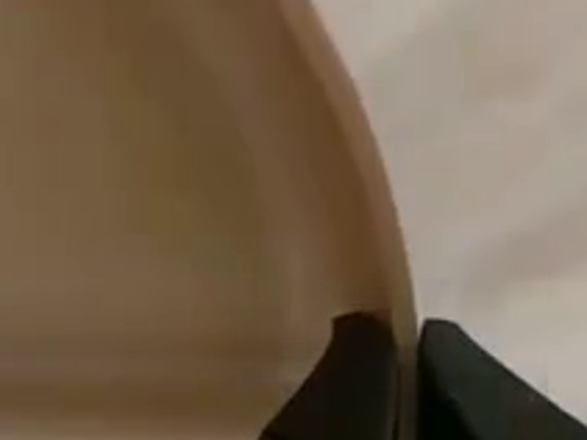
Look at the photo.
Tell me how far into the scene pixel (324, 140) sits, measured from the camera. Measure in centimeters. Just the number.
11.6

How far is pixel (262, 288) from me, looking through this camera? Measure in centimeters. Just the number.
12.3

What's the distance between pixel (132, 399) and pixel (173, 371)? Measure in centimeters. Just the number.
0.7

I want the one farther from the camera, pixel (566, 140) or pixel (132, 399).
pixel (566, 140)

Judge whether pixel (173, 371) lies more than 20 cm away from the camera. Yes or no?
no

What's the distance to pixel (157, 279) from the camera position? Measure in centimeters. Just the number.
12.2

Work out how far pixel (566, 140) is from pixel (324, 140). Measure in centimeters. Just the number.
5.8

